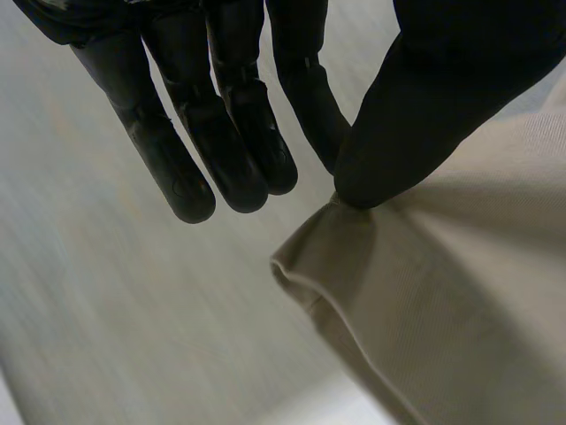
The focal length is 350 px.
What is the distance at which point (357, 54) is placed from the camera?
0.641m

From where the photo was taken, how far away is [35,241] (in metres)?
0.545

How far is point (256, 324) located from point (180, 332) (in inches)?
4.73

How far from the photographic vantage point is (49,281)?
54.0cm

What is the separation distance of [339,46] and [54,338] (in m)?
0.688

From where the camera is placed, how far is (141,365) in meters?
0.541

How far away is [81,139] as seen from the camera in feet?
1.864

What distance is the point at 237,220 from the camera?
582 millimetres

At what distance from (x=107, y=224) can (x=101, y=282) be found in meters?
0.092

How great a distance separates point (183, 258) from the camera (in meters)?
0.566

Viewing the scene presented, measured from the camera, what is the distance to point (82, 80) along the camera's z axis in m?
0.577

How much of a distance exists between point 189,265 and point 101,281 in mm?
140

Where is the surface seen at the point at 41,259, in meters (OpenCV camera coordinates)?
(-0.383, 0.070, 0.543)

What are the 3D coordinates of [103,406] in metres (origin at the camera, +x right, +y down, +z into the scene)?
(-0.277, 0.294, 0.528)

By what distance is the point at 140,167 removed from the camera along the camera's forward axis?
1.883 feet

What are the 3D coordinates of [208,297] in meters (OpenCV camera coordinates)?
(-0.123, 0.134, 0.563)

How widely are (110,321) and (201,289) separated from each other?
0.147 m

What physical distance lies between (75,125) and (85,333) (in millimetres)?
336
